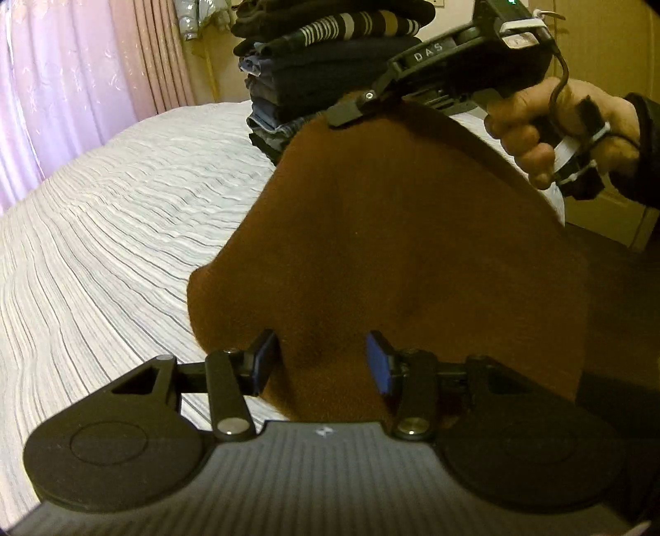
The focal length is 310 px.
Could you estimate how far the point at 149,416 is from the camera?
56 millimetres

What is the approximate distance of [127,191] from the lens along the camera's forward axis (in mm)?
517

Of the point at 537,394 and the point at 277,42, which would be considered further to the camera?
the point at 277,42

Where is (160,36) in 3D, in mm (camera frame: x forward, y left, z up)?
(1350, 1076, 1480)

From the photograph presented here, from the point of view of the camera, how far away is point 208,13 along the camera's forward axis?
1.307m

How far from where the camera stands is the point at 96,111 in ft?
4.134

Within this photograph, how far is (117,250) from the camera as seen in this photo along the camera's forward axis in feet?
1.178

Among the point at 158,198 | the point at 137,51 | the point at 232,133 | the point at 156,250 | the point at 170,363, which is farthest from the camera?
the point at 137,51

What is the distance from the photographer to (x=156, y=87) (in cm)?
153.0

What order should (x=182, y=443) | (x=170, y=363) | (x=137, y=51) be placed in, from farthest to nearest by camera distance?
(x=137, y=51) → (x=170, y=363) → (x=182, y=443)

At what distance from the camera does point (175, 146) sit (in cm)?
68.8

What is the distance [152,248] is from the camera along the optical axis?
352mm

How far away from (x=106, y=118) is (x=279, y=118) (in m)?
1.645

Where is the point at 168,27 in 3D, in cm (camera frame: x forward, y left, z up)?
(135.2, 103.8, 155.8)

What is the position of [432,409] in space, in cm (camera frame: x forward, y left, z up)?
(6.6, -2.6, -3.6)

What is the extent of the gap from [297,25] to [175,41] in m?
1.796

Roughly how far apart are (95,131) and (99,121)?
0.063 m

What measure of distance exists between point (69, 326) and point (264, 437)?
34.5 cm

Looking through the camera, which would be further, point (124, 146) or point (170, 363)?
point (124, 146)

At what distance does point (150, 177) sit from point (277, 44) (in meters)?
0.376

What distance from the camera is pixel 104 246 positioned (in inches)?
14.63

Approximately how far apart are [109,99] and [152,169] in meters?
1.402

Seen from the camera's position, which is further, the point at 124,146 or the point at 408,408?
the point at 124,146
